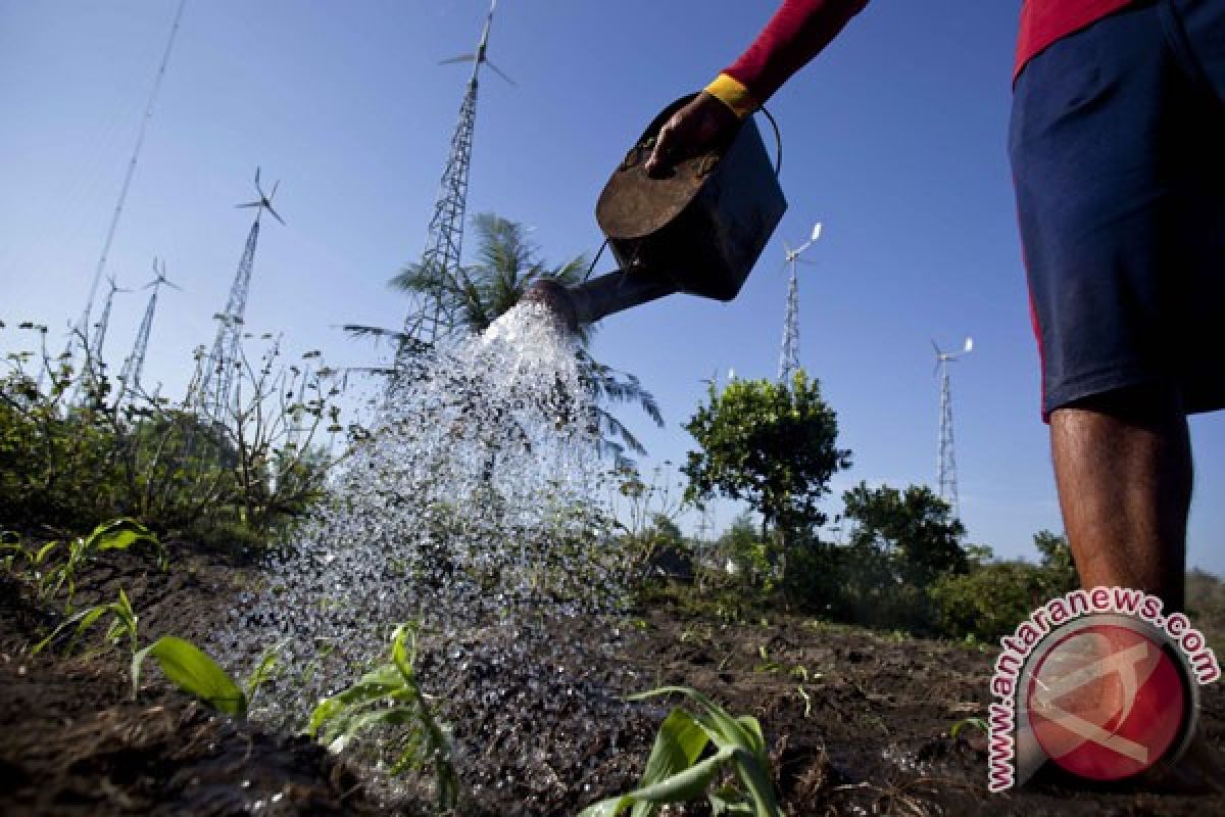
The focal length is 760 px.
Operator: What's the distance from my viewpoint to the young plant at [165, 655] in millimetres? Use a full sentence.
Robot: The z-distance from the camera to the young plant at [165, 655] is 978 mm.
